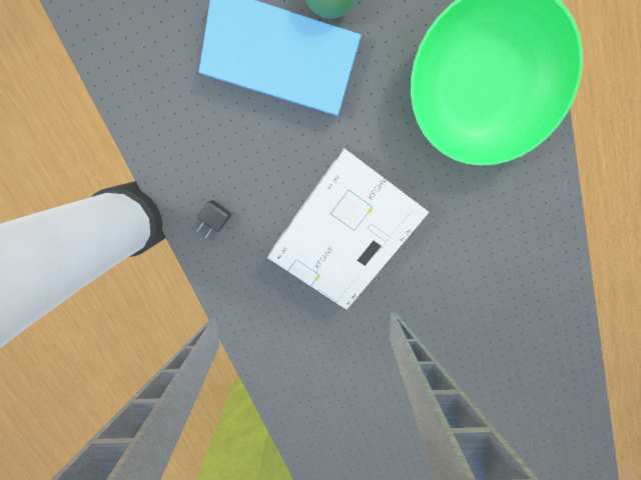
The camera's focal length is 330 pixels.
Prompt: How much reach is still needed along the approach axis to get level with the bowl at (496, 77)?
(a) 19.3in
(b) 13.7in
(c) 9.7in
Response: c

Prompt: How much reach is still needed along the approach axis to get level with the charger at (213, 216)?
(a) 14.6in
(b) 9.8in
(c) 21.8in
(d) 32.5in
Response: b

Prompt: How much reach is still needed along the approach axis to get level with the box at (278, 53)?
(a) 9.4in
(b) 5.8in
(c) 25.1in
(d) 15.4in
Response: a

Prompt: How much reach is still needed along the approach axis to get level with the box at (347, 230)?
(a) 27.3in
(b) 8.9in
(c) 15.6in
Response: b

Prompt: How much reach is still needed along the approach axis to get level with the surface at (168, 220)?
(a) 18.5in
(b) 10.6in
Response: b

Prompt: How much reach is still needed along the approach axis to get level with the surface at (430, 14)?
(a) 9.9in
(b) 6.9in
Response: a

